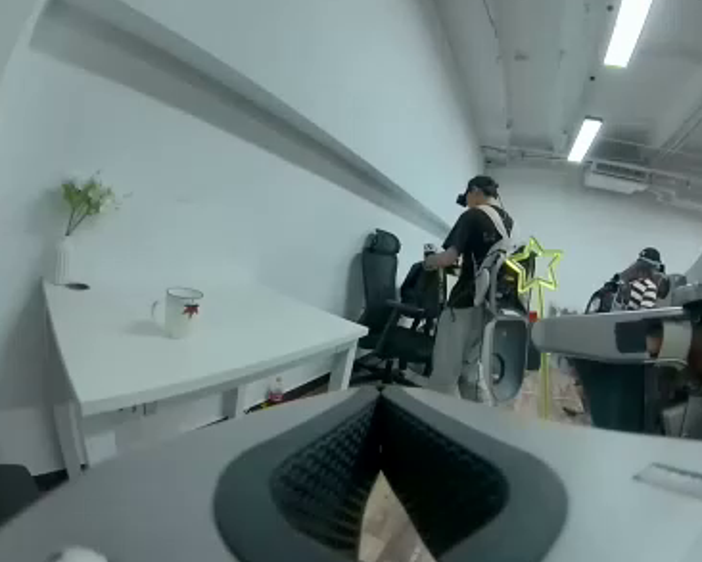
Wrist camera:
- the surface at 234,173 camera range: 1.05m
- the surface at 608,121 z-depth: 2.64m
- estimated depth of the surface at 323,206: 1.55m
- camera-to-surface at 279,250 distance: 1.36m
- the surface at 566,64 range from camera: 2.05m
